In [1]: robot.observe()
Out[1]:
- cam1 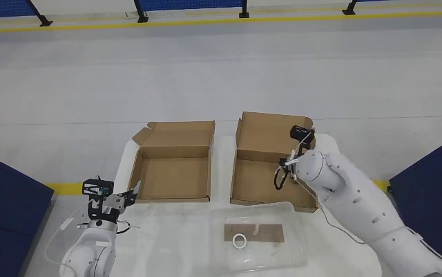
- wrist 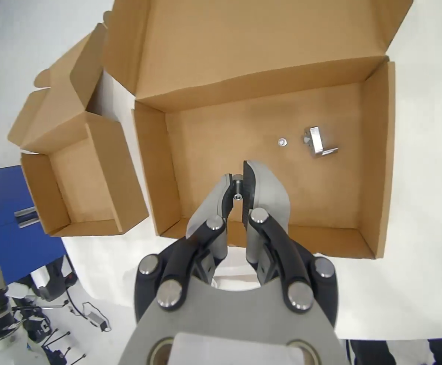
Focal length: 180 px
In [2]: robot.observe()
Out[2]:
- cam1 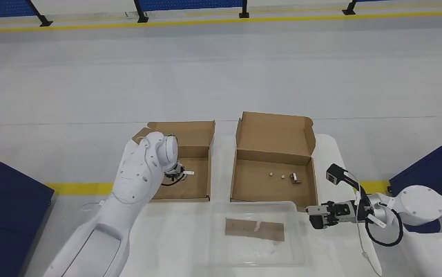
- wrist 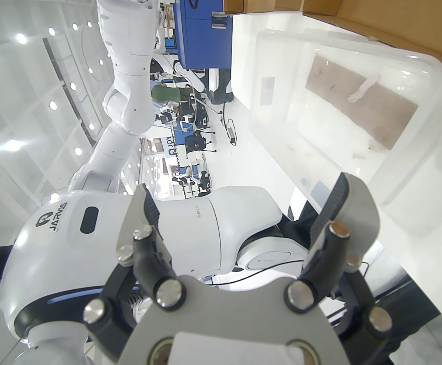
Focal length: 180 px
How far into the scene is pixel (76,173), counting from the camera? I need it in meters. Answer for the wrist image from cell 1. Around 0.468 m.
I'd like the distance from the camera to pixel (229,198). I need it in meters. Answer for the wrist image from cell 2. Looks like 0.524 m.
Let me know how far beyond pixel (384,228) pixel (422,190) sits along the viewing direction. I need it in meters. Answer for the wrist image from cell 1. I'd say 0.027 m.
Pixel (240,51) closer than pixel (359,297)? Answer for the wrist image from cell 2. no
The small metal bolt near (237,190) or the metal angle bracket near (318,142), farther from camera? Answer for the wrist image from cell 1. The metal angle bracket, by depth.
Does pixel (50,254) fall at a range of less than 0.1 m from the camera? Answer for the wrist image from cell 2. no
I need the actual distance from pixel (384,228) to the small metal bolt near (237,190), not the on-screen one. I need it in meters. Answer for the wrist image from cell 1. approx 0.180 m
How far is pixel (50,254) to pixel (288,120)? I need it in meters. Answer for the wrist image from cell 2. Somewhere around 0.536 m.
